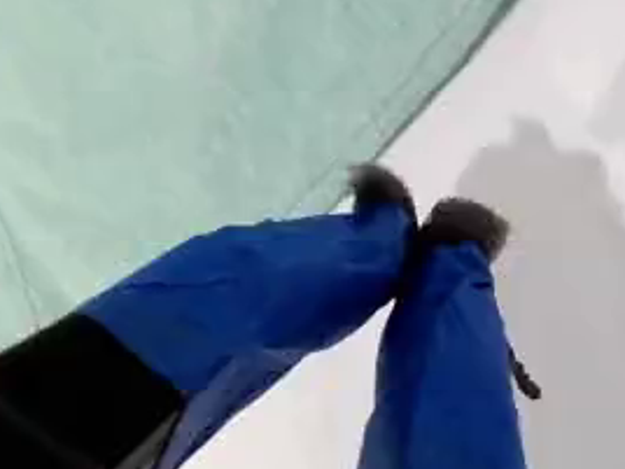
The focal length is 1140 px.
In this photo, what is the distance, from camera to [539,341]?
0.585 ft

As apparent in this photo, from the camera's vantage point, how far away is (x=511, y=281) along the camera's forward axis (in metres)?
0.180

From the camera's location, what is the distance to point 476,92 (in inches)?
7.19

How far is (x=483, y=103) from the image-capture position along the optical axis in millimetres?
182

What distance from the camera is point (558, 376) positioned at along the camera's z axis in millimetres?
177

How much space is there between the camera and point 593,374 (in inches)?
6.79

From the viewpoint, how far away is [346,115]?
0.675ft

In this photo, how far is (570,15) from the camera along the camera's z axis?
0.172 m

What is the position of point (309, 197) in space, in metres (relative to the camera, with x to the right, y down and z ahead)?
(-0.001, -0.007, 0.213)

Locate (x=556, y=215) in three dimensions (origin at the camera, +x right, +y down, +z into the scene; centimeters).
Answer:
(3.8, -0.3, 17.5)

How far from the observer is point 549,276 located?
6.93 inches

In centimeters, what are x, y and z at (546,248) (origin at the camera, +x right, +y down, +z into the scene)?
(3.6, 0.2, 17.6)
